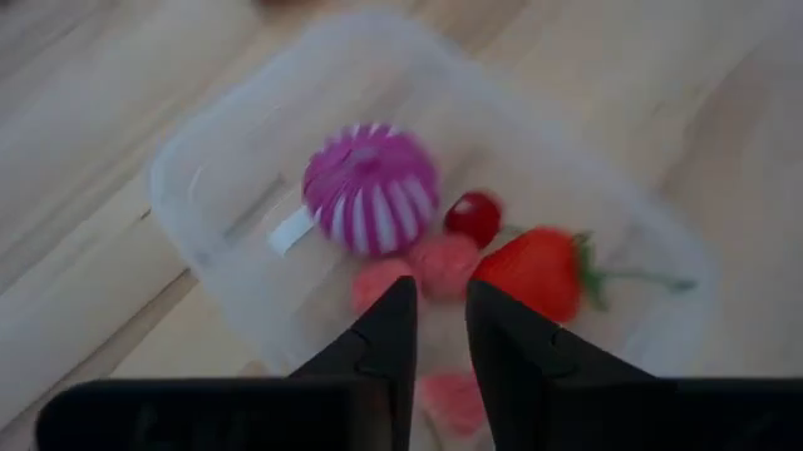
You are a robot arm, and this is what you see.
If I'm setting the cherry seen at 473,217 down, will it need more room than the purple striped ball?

No

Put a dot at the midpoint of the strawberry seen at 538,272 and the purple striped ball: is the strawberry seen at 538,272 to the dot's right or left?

Right

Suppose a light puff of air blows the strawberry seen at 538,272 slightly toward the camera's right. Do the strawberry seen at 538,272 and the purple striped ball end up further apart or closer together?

Further apart

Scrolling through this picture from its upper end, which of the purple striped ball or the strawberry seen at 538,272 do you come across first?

The purple striped ball

